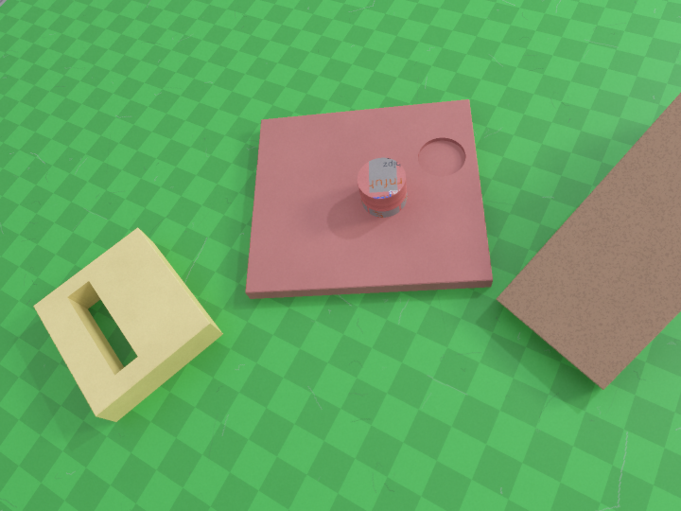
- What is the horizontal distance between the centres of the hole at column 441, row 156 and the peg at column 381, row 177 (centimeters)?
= 5
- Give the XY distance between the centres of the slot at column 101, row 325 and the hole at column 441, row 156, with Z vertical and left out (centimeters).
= 23
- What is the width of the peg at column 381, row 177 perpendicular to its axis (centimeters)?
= 3
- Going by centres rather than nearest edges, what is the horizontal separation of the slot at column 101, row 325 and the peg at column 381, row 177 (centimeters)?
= 19
